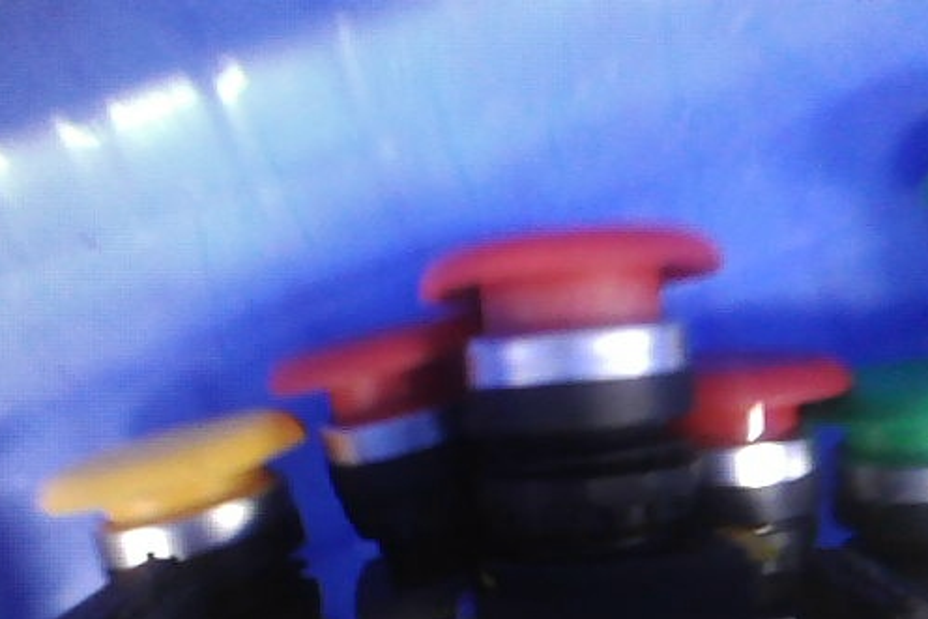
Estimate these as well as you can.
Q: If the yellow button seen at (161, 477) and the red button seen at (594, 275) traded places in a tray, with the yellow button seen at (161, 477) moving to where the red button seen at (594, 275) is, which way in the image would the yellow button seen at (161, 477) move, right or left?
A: right
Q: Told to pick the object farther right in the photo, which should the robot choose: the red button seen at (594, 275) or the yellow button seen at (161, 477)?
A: the red button
